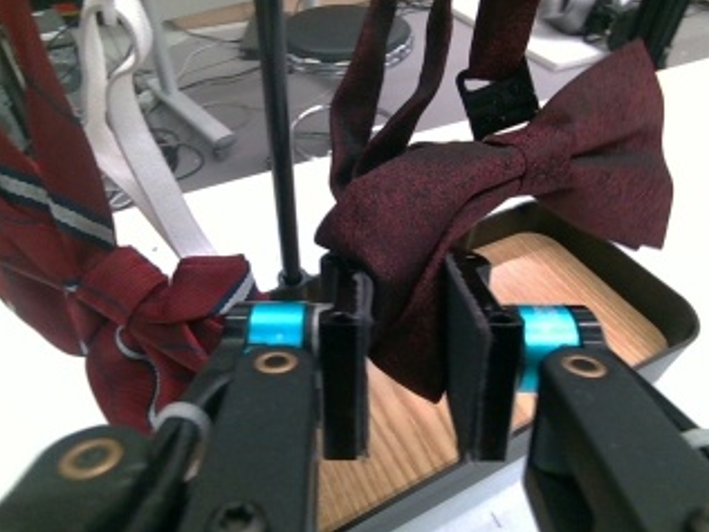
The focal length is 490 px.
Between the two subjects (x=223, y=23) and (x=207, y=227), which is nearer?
(x=207, y=227)

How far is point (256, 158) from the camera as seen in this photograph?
57.41 inches

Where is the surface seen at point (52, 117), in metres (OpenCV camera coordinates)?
(-0.060, -0.029, 0.096)

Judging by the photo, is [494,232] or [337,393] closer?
[337,393]

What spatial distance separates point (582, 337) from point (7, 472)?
206mm

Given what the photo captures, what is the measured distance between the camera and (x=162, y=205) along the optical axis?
0.458 ft

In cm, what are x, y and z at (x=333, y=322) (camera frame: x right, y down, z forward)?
(-0.3, 0.9, 7.9)

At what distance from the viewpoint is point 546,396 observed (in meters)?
0.07

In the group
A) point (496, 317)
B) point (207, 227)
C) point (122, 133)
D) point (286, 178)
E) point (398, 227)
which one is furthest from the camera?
point (207, 227)

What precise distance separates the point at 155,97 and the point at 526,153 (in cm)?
180.0

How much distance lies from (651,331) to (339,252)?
7.12 inches

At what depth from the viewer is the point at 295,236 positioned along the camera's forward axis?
0.19 m

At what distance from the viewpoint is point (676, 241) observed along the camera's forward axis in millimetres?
277

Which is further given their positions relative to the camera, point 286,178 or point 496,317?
point 286,178

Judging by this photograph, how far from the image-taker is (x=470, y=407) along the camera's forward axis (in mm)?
81

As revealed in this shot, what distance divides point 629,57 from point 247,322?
4.18 inches

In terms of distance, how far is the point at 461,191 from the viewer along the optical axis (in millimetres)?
102

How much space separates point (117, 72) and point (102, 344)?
75 millimetres

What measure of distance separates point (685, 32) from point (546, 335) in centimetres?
289.2

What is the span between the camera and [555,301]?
0.23m

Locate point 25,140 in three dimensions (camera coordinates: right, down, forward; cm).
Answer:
(-78.1, -29.9, 114.8)

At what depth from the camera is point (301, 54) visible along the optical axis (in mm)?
1025

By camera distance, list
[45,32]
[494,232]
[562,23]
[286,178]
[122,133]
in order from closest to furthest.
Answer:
1. [122,133]
2. [286,178]
3. [494,232]
4. [45,32]
5. [562,23]
